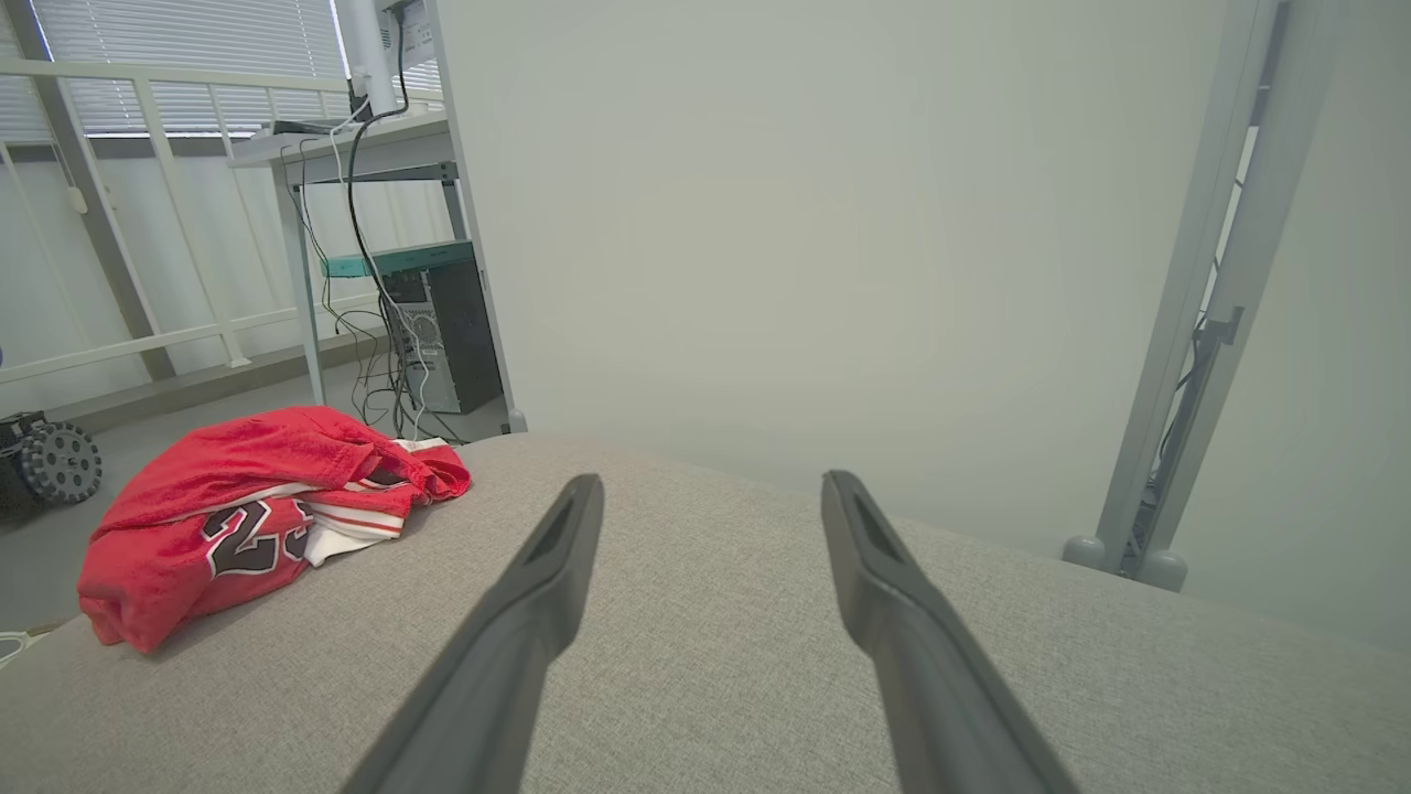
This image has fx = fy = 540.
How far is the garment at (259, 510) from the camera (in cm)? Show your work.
True span ~ 12.6 cm
Opposite edges: (220, 425), (292, 579)
Span in pixels = sqrt((292 - 220)**2 + (579 - 425)**2) = 170 px
Distance from the camera = focal length * true span / span in pixels = 540 * 12.6 / 170 = 40.0 cm
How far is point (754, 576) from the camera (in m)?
0.358
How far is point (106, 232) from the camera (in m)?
1.459
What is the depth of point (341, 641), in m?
0.323
